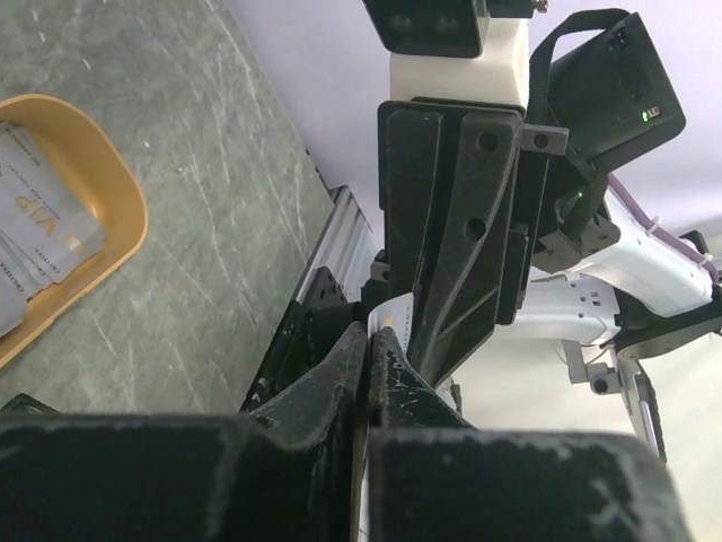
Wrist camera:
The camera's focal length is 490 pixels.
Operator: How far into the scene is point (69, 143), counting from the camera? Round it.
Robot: I'd say 32 cm.
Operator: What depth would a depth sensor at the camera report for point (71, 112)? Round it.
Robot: Its depth is about 30 cm.
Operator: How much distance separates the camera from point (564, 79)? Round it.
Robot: Looks like 24 cm.
